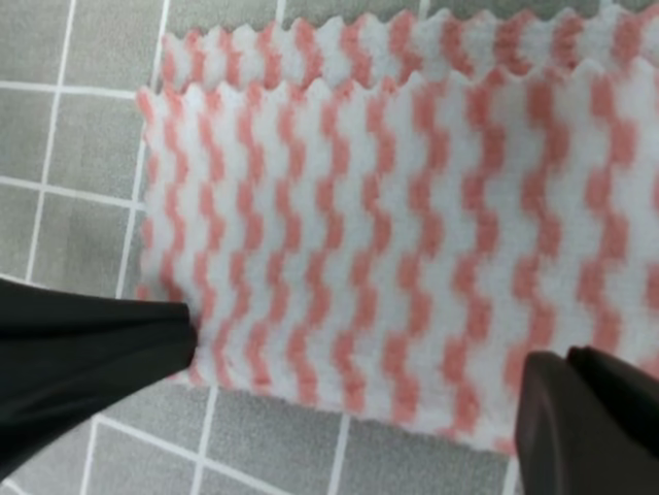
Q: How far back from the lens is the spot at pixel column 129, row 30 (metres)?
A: 0.226 m
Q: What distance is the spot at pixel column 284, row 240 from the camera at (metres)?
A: 0.193 m
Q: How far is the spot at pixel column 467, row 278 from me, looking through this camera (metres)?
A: 0.168 m
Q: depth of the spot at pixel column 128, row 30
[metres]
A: 0.226 m
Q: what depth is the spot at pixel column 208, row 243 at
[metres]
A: 0.206 m
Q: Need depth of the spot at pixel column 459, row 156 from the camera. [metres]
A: 0.170 m
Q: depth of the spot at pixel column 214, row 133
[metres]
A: 0.206 m
